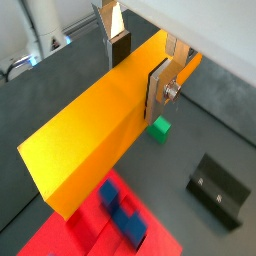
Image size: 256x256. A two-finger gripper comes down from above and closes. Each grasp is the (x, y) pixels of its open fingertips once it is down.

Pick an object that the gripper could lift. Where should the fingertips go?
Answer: [[211, 191], [220, 232]]

